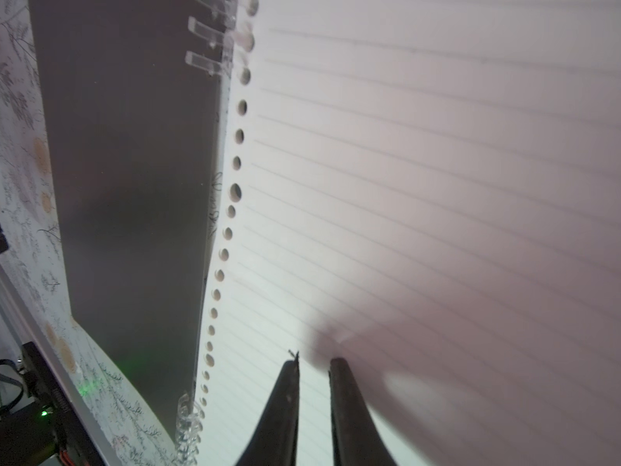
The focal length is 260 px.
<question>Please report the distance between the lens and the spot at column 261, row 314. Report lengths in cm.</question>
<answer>11.1 cm.</answer>
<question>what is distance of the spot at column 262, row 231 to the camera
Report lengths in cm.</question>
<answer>10.1 cm.</answer>
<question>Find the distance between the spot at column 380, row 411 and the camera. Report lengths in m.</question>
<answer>0.096 m.</answer>
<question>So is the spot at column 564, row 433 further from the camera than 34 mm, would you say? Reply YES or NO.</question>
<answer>YES.</answer>
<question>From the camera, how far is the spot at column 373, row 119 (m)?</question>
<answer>0.073 m.</answer>
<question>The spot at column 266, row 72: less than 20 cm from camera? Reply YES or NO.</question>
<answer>YES.</answer>
